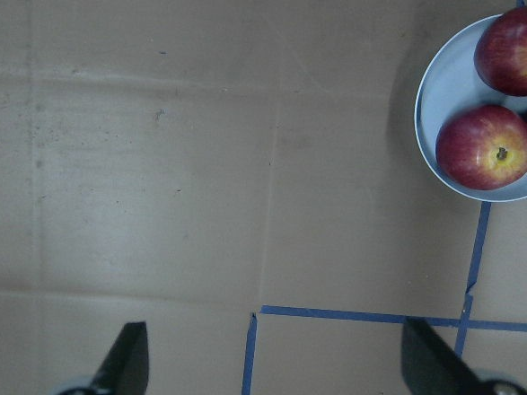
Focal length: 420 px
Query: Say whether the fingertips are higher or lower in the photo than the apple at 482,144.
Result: Lower.
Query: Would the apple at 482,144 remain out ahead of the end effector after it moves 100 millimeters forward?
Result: Yes.
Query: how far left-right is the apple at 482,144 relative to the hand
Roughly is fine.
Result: 8 inches right.
